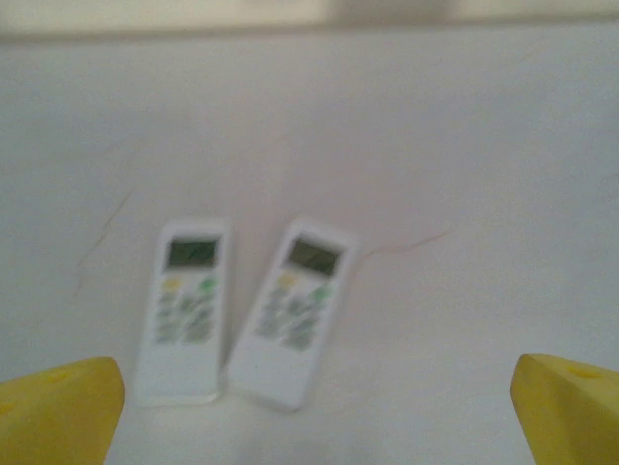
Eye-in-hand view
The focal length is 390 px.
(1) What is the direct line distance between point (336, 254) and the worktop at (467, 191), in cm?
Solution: 13.0 cm
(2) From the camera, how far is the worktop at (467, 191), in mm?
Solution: 333 mm
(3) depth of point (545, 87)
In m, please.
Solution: 0.400 m
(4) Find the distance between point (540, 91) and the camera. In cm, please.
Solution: 39.7 cm
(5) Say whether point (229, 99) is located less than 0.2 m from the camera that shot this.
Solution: no
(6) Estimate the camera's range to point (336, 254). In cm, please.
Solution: 30.2 cm
